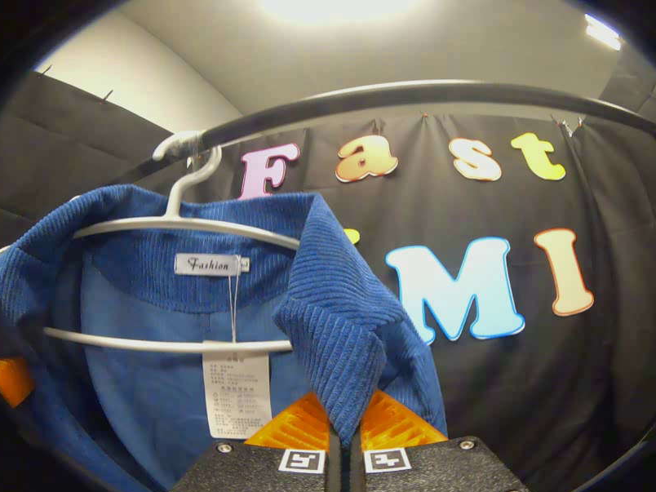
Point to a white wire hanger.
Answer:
(178, 222)

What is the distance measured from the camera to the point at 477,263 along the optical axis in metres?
0.609

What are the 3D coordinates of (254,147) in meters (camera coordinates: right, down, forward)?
(-0.335, -0.503, 1.065)

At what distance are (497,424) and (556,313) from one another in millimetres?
375

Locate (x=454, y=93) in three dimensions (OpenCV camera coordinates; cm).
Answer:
(7.4, -10.7, 11.8)

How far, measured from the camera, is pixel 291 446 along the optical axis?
68 millimetres

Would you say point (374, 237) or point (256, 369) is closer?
point (256, 369)

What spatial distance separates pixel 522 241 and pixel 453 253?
0.733 ft

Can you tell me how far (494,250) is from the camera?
0.606 meters

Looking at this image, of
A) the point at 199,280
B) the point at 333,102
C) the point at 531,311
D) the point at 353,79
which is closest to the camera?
the point at 333,102

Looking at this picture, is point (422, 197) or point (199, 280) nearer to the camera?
point (199, 280)

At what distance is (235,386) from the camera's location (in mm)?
156

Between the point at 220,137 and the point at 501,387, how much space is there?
2.480ft

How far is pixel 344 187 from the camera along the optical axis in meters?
0.851

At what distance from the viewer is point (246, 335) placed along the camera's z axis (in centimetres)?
17.7

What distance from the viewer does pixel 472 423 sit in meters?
0.427

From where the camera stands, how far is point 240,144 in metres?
1.108

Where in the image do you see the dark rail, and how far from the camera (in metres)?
(441, 91), 0.120 metres

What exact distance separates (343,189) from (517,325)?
70.3 cm
